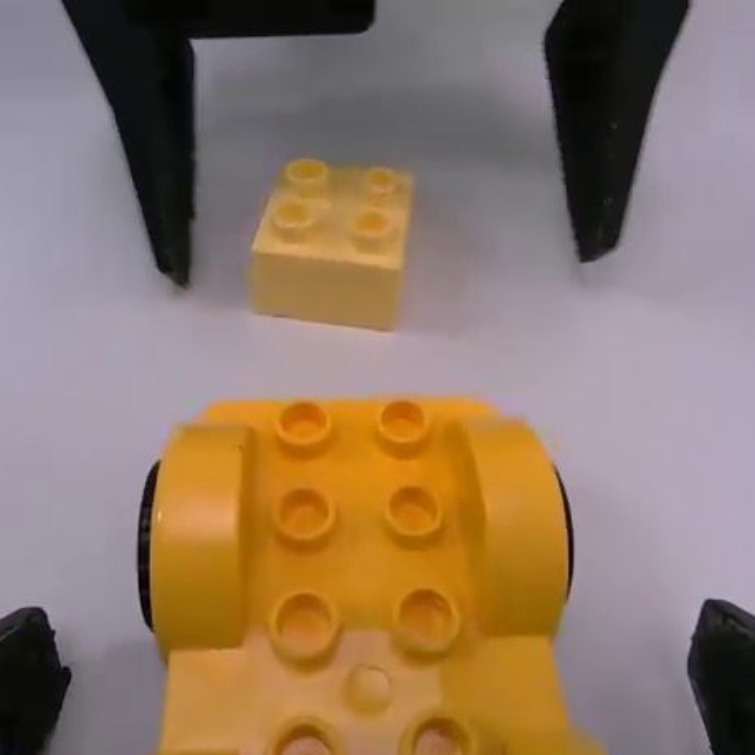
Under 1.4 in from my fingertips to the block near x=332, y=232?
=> No
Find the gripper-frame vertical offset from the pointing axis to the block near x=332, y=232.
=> Up: 1.8 in
